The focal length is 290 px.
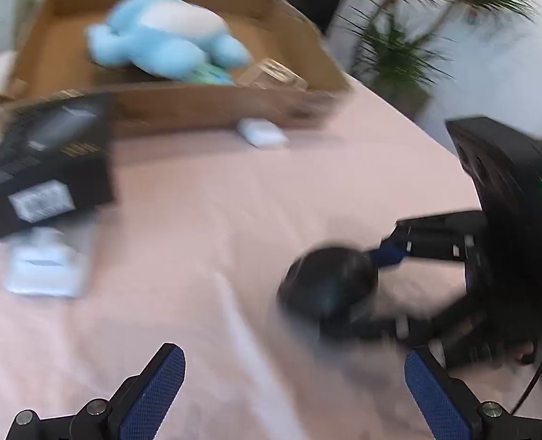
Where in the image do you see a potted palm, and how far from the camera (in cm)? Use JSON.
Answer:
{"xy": [413, 26], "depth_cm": 131.3}

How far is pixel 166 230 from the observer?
0.708 feet

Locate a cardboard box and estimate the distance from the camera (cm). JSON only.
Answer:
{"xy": [196, 107], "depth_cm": 29.6}

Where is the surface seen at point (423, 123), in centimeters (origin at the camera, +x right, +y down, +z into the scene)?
(100.7, -68.7, 170.9)

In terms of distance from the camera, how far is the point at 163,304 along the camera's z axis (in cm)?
17.5

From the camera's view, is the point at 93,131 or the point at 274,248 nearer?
the point at 93,131

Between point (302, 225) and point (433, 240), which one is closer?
point (433, 240)

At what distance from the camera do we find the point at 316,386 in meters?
0.17

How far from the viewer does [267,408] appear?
147mm

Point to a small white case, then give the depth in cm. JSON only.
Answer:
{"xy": [262, 131], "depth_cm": 32.9}

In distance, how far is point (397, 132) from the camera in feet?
1.88

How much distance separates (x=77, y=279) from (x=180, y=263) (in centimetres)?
7.7

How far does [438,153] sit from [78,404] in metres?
0.73

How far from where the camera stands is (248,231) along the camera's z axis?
23.8 centimetres

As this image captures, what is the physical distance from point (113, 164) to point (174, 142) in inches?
2.84

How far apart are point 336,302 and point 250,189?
148 millimetres

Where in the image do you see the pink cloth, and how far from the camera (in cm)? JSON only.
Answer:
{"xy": [196, 238], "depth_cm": 21.8}

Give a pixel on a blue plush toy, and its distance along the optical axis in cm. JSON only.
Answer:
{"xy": [163, 41], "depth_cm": 25.3}

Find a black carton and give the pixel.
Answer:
(47,163)

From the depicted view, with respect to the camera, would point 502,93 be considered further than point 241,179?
Yes

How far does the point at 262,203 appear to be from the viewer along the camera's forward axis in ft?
0.88

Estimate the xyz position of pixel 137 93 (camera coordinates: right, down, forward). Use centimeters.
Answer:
(-12.8, -12.5, 24.2)

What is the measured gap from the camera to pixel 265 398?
15.2 cm
